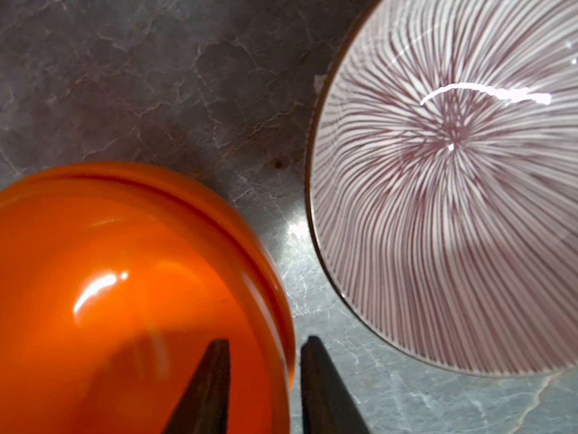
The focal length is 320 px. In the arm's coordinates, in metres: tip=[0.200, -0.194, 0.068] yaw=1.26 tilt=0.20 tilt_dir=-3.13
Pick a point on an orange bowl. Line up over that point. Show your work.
Orange bowl: pixel (17, 327)
Going straight down, the gripper lands at: (273, 252)
Offset right in the picture ≈ -0.087 m
Offset up in the picture ≈ -0.003 m
Picture right, in the arm's axes = (cos(yaw), sin(yaw)) = (cos(1.26), sin(1.26)) = (0.306, 0.952)
Picture up, in the arm's axes = (-sin(yaw), cos(yaw)) = (-0.952, 0.306)
Move = offset right × picture right + offset up × picture up = -0.087 × (0.306, 0.952) + (-0.003) × (-0.952, 0.306) = (-0.024, -0.084) m
Target = tip + move = (0.200, -0.194) + (-0.024, -0.084) = (0.176, -0.278) m
Distance to move = √((-0.024)² + (-0.084)²) = 0.087 m
Lined up to begin with (within 0.02 m)? 0.087 ≥ 0.02, so no
